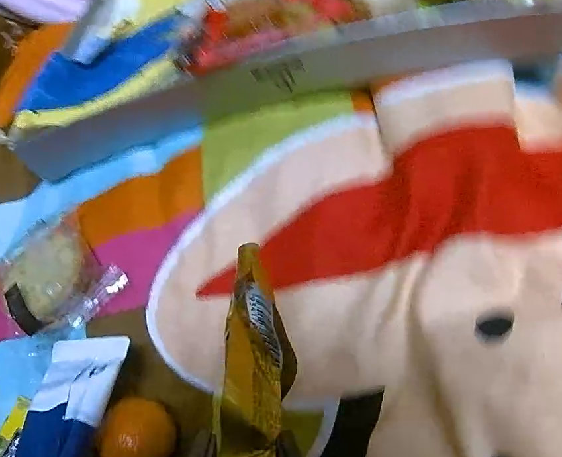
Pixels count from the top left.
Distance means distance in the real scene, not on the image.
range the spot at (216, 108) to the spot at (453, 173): 4.8 inches.
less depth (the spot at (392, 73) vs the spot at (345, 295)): The spot at (345, 295).
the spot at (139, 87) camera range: 12.2 inches.
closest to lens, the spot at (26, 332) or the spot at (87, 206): The spot at (26, 332).
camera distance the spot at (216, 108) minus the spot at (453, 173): 2.2 inches.
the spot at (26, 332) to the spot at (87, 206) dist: 3.3 inches.
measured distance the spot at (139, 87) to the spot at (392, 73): 6.6 inches.
